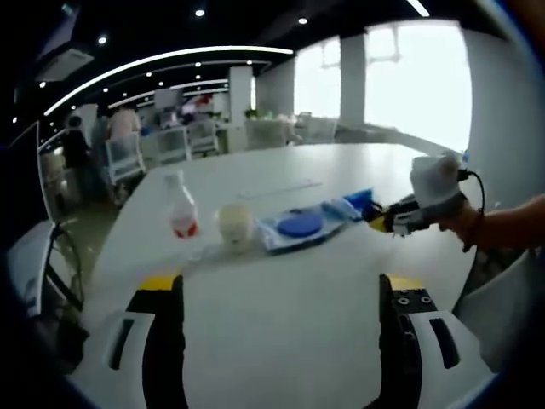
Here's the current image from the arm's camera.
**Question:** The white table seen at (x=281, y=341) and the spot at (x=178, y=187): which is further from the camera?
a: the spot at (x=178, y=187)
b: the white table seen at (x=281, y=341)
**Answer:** a

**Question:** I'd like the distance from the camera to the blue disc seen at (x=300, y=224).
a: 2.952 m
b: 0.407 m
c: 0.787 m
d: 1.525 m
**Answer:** b

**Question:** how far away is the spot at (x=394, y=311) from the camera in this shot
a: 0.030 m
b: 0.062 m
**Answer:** b

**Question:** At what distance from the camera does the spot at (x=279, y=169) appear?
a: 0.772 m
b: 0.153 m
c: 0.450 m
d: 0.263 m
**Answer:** a

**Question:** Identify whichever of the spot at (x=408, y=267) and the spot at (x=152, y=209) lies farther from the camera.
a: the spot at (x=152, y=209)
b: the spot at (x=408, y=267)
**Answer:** a

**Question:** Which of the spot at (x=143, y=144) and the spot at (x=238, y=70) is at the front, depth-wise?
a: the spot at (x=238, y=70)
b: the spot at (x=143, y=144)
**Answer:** b

